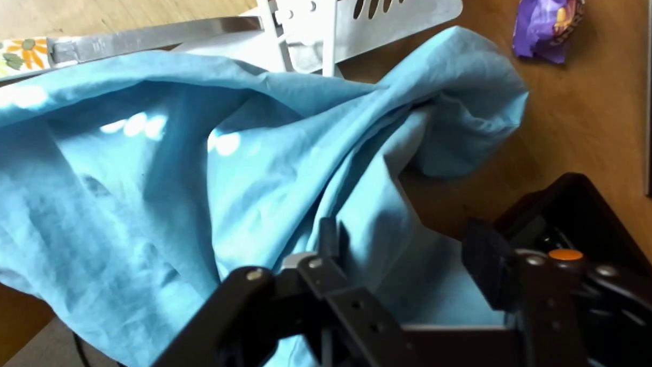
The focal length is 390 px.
Which is further into the scene, the surface at <633, 174> or the surface at <119, 321>?

the surface at <633, 174>

Compute the depth of the surface at <279, 81> in camera coordinates. (Unit: millimeters)

216mm

Is it the surface at <300, 208> or the surface at <121, 299> that's closer to the camera?

the surface at <300, 208>

i need the depth for the surface at <504, 71>
(Unit: millimeters)

212mm

How far back from the lens is the surface at <484, 105> in millimeters?

220mm

How far is the surface at <119, 321> located from the surface at <121, 299> in millimeters?

13mm

